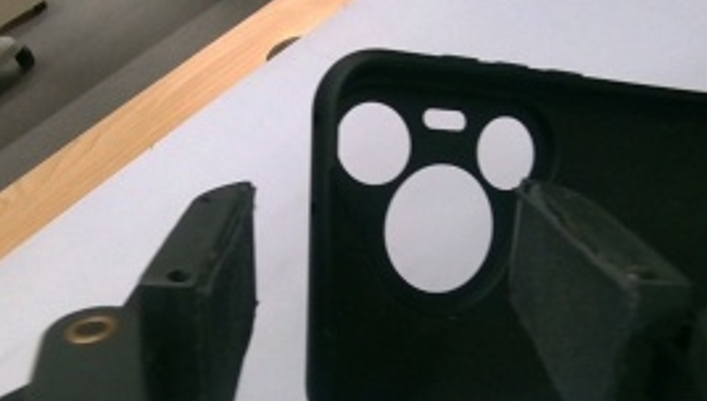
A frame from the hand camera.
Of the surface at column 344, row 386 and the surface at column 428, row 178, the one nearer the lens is the surface at column 344, row 386.
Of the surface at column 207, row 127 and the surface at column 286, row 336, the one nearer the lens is the surface at column 286, row 336.
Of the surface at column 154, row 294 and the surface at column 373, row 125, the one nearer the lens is the surface at column 154, row 294.
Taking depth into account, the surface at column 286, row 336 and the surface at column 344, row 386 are 19 cm apart.
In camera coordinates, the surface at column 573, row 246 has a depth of 8 cm.
